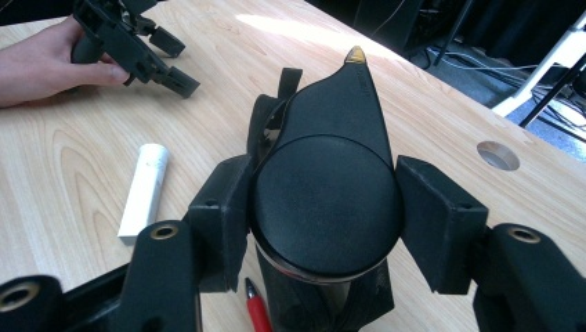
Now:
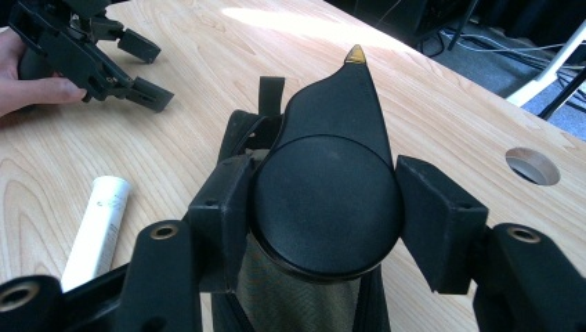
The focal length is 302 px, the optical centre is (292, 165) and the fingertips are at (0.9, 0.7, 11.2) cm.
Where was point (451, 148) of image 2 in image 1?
[432, 139]
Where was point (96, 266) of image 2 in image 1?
[148, 213]
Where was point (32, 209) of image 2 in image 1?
[85, 170]
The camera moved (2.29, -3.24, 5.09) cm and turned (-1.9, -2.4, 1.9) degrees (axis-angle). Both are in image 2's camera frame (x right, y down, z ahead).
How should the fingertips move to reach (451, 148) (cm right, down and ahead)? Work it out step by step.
Same point in image 1: (432, 139)
Lens distortion: small
With the camera's turn undone = (432, 139) rotated by (1.9, 2.4, -1.9) degrees = (447, 123)
Shift in y = 123 - 148 = -25 px
Pixels from centre = 123 - 165 = -42 px
Depth = (focal length × move down - pixels from centre × move ahead) / shift = (302 × (-3.24) - (-42) × 5.09) / (-25) = (-978.48 - (-213.78)) / (-25) = -764.7 / (-25) = 30.6 cm
Right of the camera = (x - centre x) × depth / focal length = (451 - 292) × 30.6 / 302 = 16.1 cm
Down from the camera = (y - centre y) × depth / focal length = (148 - 165) × 30.6 / 302 = -1.7 cm
Offset = (right, down, depth) - fingertips = (16.1, -1.7, 30.6) - (0.9, 0.7, 11.2) = (15.2, -2.4, 19.4) cm
If I closed now, would that point be between the fingertips? no
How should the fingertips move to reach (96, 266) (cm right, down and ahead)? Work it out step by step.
Same point in image 1: (148, 213)
Lens distortion: small
With the camera's turn undone = (148, 213) rotated by (1.9, 2.4, -1.9) degrees = (165, 206)
Shift in x = 165 - 96 = 69 px
Pixels from centre = 165 - 292 = -127 px
Depth = (focal length × move right - pixels from centre × move ahead) / shift = (302 × 2.29 - (-127) × 5.09) / 69 = (691.58 - (-646.43)) / 69 = 1338.01 / 69 = 19.4 cm
Right of the camera ≈ -12.8 cm
Down from the camera ≈ 6.6 cm
Offset = (right, down, depth) - fingertips = (-12.8, 6.6, 19.4) - (0.9, 0.7, 11.2) = (-13.7, 5.9, 8.2) cm
If I closed now, would that point be between the fingertips? no
